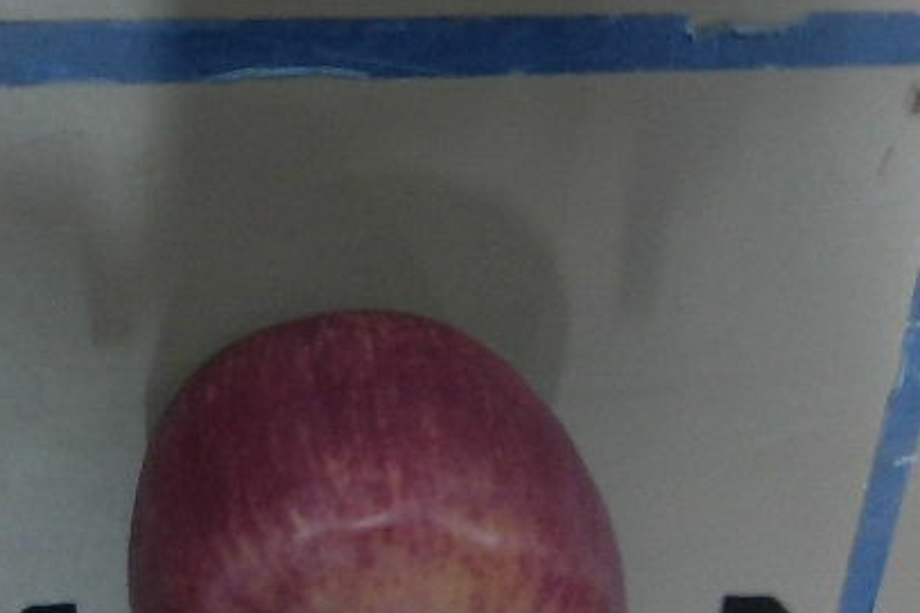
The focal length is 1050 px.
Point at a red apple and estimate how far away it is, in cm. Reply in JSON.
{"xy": [378, 598], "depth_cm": 13.3}
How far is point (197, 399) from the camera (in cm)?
16.8
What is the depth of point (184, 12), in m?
0.161
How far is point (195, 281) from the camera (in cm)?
17.8
